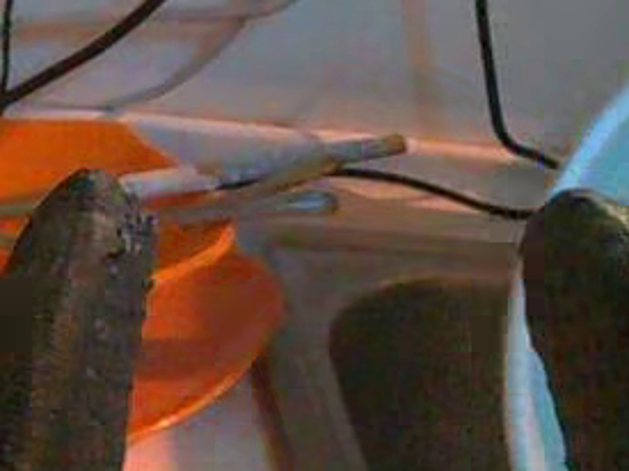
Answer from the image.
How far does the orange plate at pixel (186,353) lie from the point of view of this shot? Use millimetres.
It's about 355 millimetres away.
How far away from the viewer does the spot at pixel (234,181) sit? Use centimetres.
Maybe 36.4 centimetres.
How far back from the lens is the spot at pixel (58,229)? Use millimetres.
I'd say 86 millimetres.
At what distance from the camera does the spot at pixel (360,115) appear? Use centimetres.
The depth is 55.8 centimetres.
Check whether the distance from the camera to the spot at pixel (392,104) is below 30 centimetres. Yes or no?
No
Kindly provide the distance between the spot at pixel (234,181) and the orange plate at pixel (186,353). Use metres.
~0.069 metres
